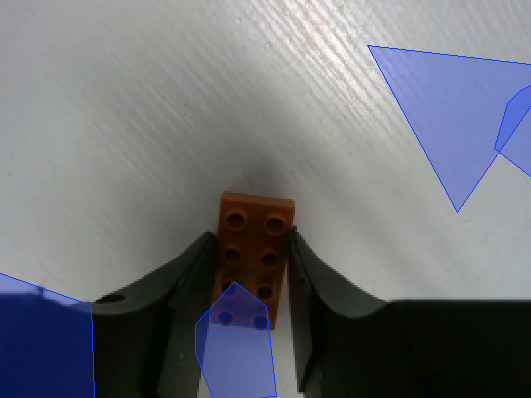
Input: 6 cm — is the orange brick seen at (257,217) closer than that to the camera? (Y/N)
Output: N
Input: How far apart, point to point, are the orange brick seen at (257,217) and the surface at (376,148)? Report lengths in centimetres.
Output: 5.7 cm
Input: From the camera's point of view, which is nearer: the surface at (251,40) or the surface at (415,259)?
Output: the surface at (251,40)
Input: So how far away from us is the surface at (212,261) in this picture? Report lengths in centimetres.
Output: 13.3 cm
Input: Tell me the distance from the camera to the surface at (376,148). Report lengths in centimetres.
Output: 13.5 cm
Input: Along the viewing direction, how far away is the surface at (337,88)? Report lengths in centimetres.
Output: 12.7 cm
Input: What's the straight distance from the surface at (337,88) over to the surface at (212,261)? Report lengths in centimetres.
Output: 8.5 cm
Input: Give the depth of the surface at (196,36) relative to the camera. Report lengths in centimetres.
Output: 12.2 cm
